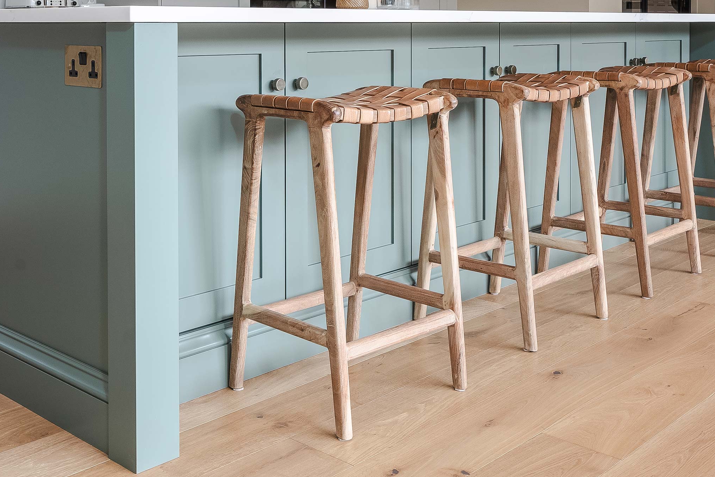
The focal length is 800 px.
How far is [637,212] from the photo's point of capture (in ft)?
8.58

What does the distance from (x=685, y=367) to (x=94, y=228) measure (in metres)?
1.48

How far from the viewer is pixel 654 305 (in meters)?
2.56

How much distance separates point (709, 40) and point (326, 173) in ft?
8.86

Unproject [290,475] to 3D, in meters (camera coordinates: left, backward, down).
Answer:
(0.13, -1.52, 0.45)

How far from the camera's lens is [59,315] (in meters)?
1.74

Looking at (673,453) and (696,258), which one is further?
(696,258)

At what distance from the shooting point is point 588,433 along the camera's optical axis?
1671 millimetres

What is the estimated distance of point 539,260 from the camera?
110 inches

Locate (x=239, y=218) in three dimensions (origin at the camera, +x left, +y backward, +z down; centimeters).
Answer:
(28, -188, -5)

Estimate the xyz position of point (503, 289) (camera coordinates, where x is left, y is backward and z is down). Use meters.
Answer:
(-0.51, -2.77, 0.18)

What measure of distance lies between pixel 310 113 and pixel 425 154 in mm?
808

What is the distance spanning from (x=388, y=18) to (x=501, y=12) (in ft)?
1.80

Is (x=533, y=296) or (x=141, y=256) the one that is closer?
(x=141, y=256)

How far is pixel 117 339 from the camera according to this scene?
5.08 ft

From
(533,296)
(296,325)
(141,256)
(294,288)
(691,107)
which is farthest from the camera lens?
(691,107)

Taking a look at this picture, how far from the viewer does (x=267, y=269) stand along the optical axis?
1991mm

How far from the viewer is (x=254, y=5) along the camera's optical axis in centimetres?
395

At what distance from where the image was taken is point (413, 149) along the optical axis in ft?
7.69

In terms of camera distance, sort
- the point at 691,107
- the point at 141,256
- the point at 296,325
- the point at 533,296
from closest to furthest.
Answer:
1. the point at 141,256
2. the point at 296,325
3. the point at 533,296
4. the point at 691,107

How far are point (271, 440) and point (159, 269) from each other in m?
0.44

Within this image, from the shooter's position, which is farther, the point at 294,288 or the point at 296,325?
the point at 294,288

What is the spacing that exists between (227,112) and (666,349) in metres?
1.33
